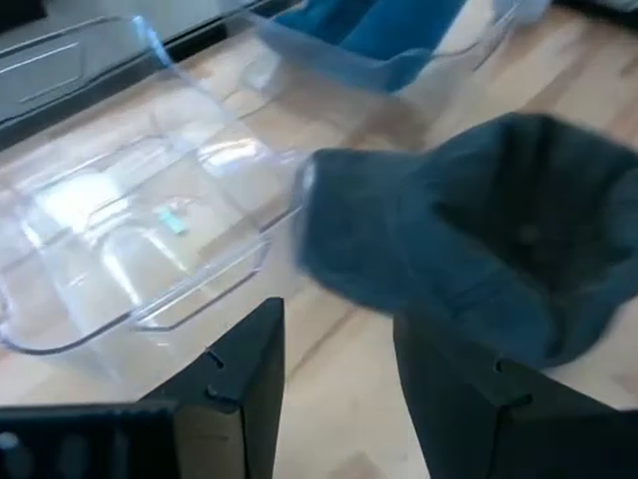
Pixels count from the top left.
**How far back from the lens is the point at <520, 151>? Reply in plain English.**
Maybe 12.1 inches.

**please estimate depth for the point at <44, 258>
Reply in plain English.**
Roughly 12.6 inches from the viewpoint.

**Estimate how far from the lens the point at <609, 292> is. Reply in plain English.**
10.3 inches.

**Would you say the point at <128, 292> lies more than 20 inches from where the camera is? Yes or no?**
no

